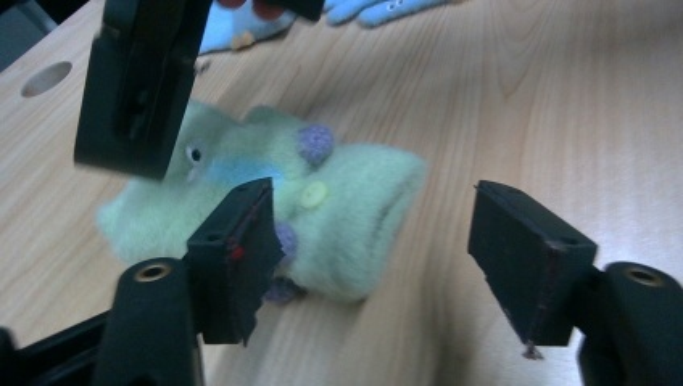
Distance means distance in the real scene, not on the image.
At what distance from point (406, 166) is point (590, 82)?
0.339ft

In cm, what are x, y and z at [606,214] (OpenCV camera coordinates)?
(10.0, 0.8, 13.1)

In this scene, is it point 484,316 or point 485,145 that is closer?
point 484,316

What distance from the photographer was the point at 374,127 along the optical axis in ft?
0.606

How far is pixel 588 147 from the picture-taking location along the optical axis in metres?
0.148

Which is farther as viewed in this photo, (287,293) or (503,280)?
(287,293)

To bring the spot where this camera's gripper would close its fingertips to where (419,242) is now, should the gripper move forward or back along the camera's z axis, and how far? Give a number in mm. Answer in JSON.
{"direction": "forward", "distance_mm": 29}

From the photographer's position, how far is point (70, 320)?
162mm

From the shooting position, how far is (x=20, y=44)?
1.252 meters

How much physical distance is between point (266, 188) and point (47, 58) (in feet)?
1.303

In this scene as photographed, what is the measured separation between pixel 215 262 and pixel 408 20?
221mm

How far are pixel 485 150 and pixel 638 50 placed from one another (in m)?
0.096

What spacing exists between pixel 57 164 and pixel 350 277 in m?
0.233

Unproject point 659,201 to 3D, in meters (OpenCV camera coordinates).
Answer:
(0.118, 0.003, 0.129)

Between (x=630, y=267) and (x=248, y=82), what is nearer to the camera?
(x=630, y=267)

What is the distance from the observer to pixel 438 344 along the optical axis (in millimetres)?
119

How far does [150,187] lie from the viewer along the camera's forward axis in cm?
12.8

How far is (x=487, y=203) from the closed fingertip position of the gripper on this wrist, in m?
0.037

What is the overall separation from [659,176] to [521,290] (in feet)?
0.340

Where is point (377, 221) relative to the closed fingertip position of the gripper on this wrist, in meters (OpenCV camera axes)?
(0.004, 0.003, 0.020)

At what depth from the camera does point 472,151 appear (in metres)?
0.161

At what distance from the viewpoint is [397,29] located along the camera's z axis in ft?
0.755

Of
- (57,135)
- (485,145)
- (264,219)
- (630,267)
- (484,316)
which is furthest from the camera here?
(57,135)

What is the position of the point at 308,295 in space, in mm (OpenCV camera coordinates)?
(-13, 41, 141)

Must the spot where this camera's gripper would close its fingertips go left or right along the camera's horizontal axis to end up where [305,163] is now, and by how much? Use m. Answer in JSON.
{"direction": "left", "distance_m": 0.025}

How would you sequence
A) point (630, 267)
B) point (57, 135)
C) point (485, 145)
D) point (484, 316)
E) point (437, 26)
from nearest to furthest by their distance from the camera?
point (630, 267), point (484, 316), point (485, 145), point (437, 26), point (57, 135)

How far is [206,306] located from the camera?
0.238 ft
